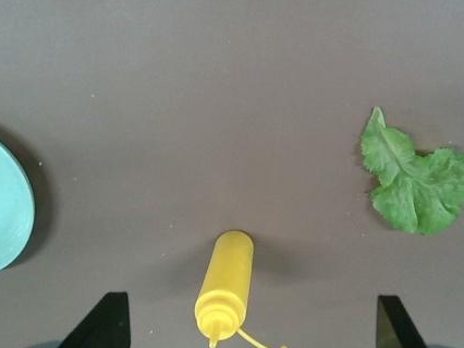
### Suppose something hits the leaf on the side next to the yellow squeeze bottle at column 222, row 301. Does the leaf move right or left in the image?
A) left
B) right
B

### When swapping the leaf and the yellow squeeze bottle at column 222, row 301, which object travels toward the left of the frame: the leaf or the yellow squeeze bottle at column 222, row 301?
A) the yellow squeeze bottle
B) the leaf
B

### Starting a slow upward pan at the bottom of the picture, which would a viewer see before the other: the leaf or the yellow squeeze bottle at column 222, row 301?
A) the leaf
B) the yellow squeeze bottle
B

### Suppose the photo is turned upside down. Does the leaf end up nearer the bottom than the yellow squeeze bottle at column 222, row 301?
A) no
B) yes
B

